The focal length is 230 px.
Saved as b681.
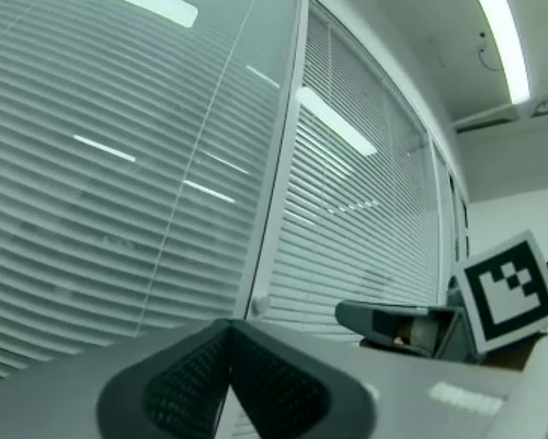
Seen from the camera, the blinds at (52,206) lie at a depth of 216 millimeters.
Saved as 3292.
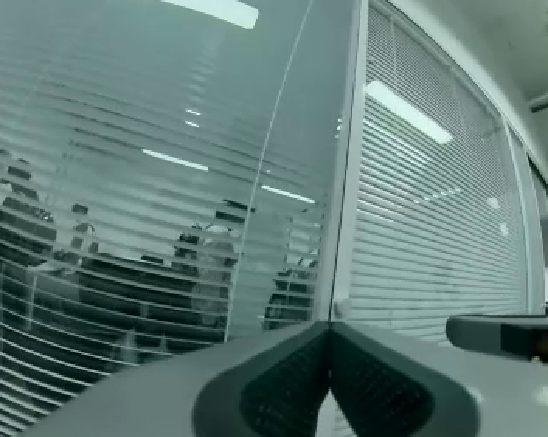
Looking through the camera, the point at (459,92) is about 735 millimeters away.
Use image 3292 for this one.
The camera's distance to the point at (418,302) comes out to 440 millimeters.
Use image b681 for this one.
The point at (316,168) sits 554 millimeters from the camera.
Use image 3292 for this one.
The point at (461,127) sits 668 millimeters from the camera.
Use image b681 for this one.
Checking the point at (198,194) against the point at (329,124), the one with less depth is the point at (198,194).
